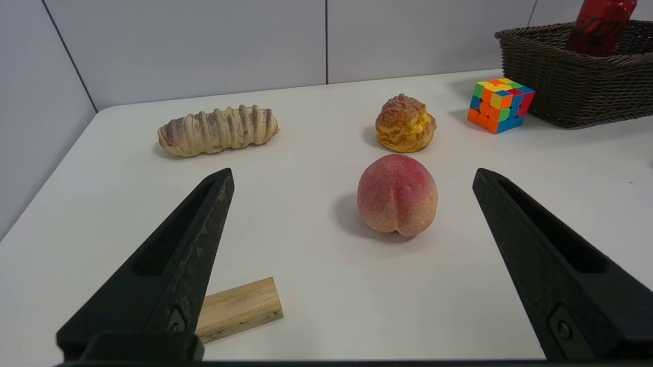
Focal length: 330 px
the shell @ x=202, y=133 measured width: 6 cm
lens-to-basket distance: 42 cm
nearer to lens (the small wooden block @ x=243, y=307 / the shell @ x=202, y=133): the small wooden block
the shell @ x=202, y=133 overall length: 15 cm
